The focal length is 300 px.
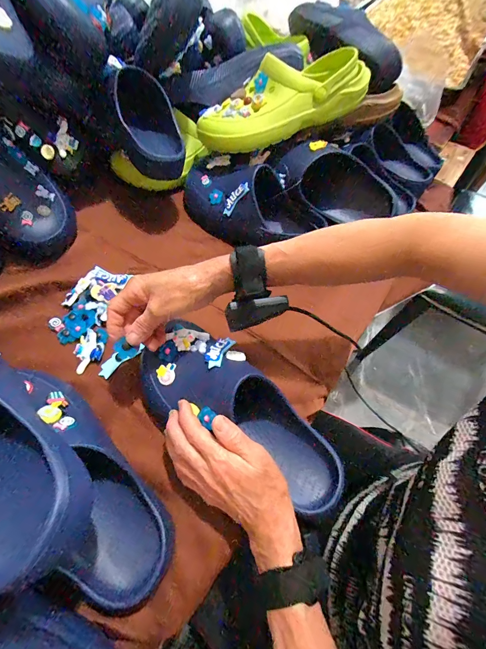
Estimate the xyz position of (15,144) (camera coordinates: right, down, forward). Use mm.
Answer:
(-350, -276, 466)

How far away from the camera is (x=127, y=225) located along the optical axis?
0.551 metres

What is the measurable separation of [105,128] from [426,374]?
1.206 metres

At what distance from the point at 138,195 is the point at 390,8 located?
1034 mm

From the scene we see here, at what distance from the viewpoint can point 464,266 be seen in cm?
27.6

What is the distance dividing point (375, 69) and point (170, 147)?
0.461m

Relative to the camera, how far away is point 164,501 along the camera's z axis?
348mm

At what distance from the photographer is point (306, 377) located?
43.5cm

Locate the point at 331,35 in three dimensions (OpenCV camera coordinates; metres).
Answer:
(0.176, -0.570, 0.598)

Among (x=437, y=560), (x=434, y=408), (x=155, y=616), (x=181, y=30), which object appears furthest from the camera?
(x=434, y=408)

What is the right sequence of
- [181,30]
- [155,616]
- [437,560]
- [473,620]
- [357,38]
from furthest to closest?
[357,38] → [181,30] → [155,616] → [437,560] → [473,620]

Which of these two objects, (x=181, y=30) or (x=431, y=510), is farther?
(x=181, y=30)

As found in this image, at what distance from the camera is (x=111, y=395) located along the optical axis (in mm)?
402

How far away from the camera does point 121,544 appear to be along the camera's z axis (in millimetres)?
307

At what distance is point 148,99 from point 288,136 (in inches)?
8.93

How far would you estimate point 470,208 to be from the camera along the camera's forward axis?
36.81 inches

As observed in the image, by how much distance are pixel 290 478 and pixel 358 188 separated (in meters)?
0.471

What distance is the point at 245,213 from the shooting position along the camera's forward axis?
1.648 feet

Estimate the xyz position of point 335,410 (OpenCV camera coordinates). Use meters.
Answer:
(0.272, 0.255, 0.892)

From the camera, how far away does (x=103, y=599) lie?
0.913ft

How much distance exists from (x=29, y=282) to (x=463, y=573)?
0.593 m

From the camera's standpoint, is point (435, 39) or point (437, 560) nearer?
point (437, 560)
